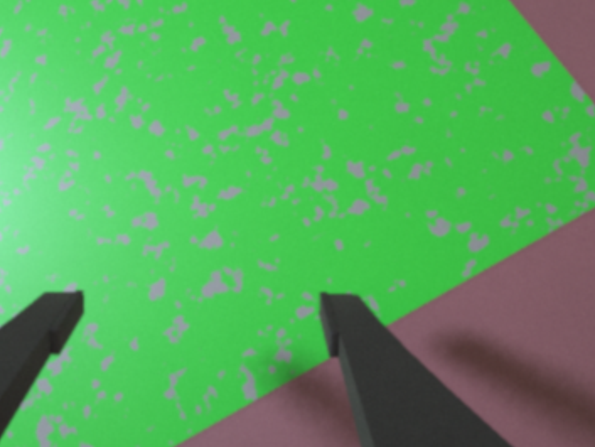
By my estimate, the spot at (x=295, y=139) is 17.1 cm from the camera.
By my estimate, the spot at (x=36, y=90) is 18.9 cm from the camera.
By my estimate, the spot at (x=572, y=279) is 15.4 cm from the camera.
By my estimate, the spot at (x=221, y=280) is 16.8 cm from the camera.
By my estimate, the spot at (x=68, y=267) is 17.6 cm from the camera.
